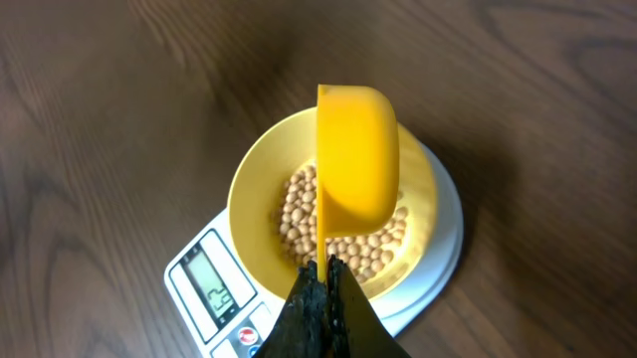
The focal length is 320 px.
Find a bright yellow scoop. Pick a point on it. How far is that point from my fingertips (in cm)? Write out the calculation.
Where the fingertips would meet: pixel (314, 295), depth: about 9.5 cm
Bright yellow scoop: pixel (356, 127), depth: about 10.6 cm
Ahead = object depth - fingertip depth = 10.6 - 9.5 = 1.1 cm
Right of the fingertips: about 1.4 cm
Down from the fingertips: about -5.1 cm
Straight-line distance = sqrt(ahead^2 + right^2 + down^2) = sqrt(1.1^2 + 1.4^2 + (-5.1)^2) = 5.4 cm
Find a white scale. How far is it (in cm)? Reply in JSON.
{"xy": [229, 308], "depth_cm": 23.7}
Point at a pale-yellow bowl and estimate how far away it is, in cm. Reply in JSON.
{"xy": [282, 152], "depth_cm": 21.9}
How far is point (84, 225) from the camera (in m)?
0.33
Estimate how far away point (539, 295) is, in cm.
20.8
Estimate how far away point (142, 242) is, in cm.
30.2
